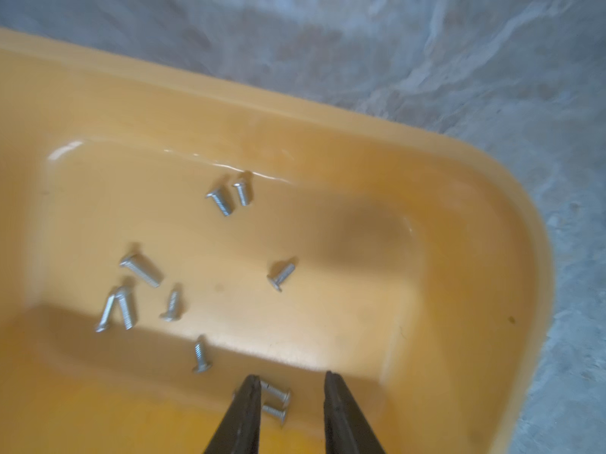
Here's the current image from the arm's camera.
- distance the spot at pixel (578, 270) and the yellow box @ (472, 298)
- 105 mm.
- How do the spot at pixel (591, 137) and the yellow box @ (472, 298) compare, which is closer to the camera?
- The yellow box @ (472, 298).
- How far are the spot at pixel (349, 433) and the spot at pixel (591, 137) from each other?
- 193 mm.
